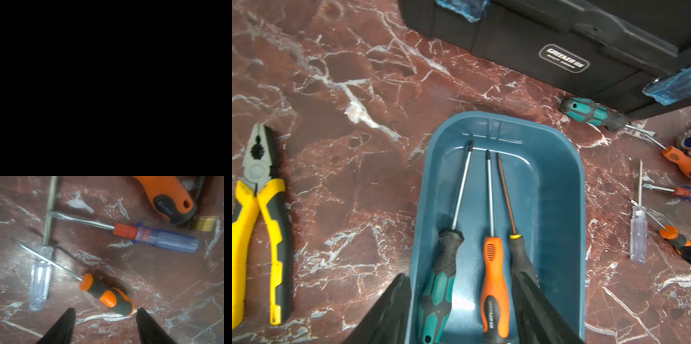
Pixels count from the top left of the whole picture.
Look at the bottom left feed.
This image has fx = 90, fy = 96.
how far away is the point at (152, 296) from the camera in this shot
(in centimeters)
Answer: 15.5
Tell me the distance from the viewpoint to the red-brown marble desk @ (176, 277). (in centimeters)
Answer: 15.1
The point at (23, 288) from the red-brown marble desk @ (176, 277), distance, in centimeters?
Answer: 21.1
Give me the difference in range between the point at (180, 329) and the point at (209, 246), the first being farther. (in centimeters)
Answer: 6.1
